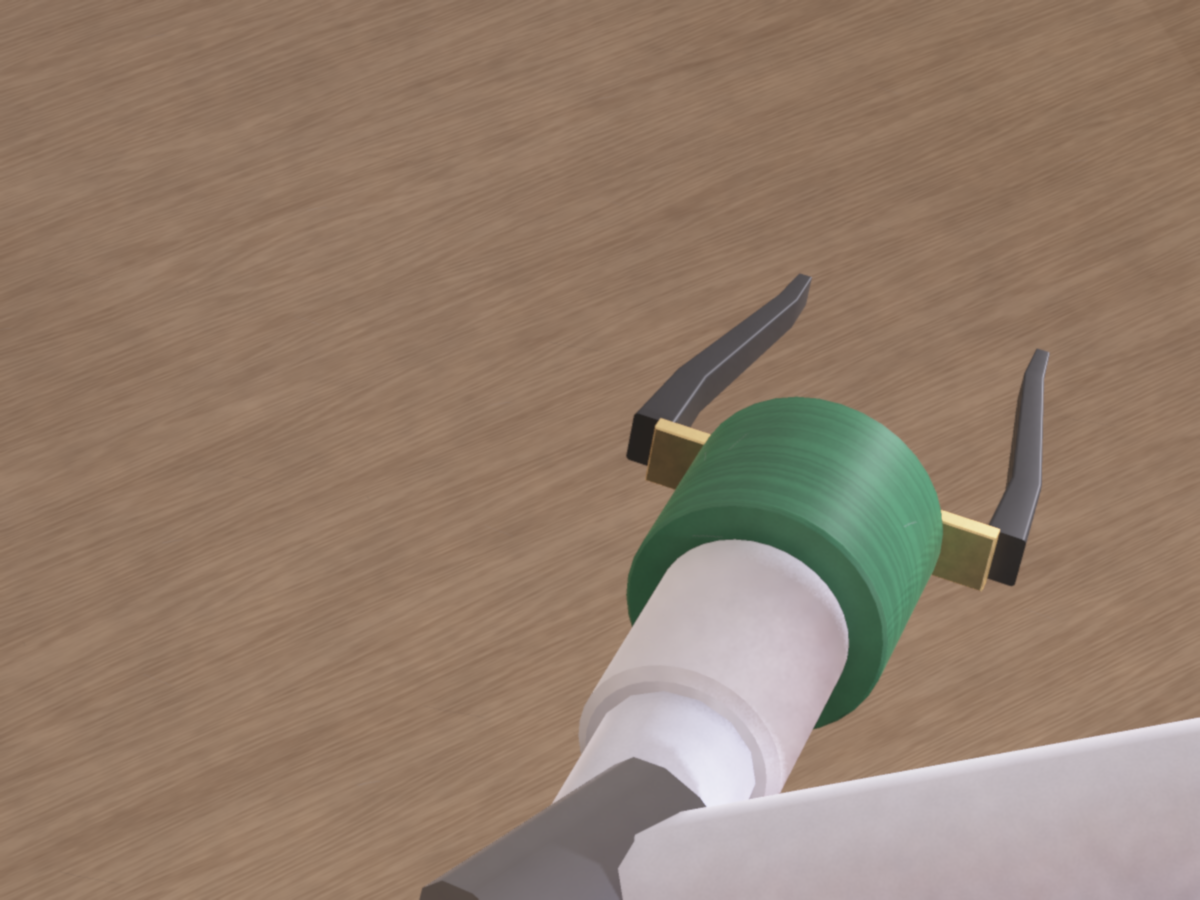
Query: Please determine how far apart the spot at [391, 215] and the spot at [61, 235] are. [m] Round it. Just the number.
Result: 0.3
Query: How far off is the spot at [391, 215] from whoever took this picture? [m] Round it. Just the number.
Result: 3.1
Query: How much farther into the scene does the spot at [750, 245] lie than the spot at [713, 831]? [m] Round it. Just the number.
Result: 2.2
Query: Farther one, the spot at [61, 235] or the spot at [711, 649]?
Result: spot at [61, 235]
